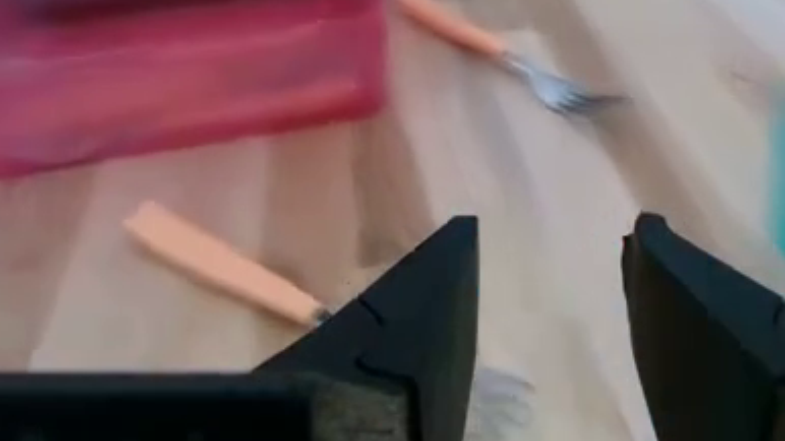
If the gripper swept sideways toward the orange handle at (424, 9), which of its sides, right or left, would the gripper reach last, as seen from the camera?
left
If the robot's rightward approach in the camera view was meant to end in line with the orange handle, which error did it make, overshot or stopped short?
overshot
